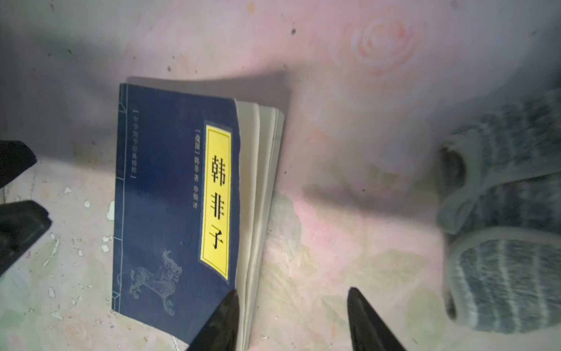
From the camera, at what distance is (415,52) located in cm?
12.5

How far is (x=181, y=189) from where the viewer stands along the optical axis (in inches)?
6.07

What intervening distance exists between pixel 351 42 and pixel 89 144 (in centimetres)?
22.4

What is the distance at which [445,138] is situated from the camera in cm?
12.7

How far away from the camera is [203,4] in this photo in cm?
14.8

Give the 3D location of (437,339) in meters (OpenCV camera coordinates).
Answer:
(0.110, 0.106, 0.143)

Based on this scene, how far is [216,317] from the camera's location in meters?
0.077

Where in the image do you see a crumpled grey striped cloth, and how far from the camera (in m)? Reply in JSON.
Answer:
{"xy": [515, 275], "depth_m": 0.113}

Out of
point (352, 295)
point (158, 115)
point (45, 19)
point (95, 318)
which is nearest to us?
point (352, 295)

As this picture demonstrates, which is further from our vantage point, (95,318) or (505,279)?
(95,318)

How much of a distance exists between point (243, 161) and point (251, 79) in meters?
0.059

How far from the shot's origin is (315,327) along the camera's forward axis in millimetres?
162

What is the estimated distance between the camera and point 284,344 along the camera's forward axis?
0.556 ft

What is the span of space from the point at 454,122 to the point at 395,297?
11.5cm

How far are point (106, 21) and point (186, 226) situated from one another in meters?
0.162

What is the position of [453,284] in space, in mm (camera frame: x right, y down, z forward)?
(105, 61, 123)

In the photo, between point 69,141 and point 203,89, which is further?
point 69,141

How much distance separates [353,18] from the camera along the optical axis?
0.425ft
